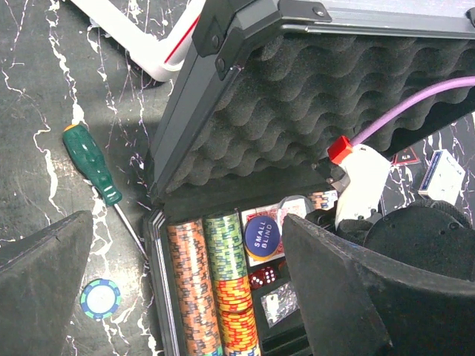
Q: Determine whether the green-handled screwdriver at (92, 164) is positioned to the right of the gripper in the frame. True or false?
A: False
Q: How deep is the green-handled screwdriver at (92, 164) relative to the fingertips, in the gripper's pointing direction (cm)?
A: 13.1 centimetres
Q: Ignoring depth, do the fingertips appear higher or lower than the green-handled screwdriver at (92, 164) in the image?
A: Lower
